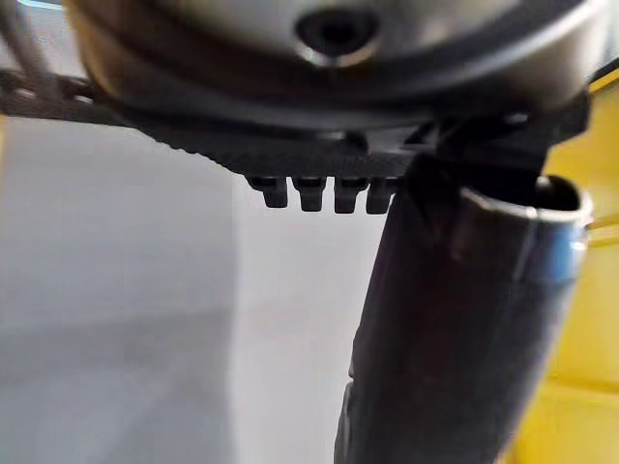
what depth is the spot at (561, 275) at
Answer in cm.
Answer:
I'd say 3.9 centimetres.
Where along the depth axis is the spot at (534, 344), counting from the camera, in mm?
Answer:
Around 42 millimetres.
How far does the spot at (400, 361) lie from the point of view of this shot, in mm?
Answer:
The depth is 52 millimetres.
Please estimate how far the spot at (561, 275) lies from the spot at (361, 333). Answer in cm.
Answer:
Estimated: 3.7 centimetres.
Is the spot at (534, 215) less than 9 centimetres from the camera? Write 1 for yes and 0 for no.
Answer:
1
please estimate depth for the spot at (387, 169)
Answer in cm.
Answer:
Somewhere near 6.0 centimetres.
